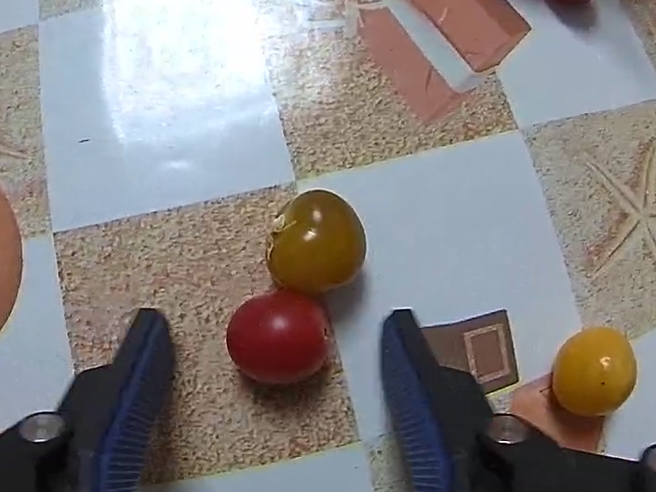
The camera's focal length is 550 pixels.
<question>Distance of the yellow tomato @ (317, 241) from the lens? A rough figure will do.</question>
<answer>11 cm</answer>
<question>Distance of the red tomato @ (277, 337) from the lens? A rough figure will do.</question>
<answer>11 cm</answer>
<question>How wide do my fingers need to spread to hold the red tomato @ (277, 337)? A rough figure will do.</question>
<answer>2 cm</answer>
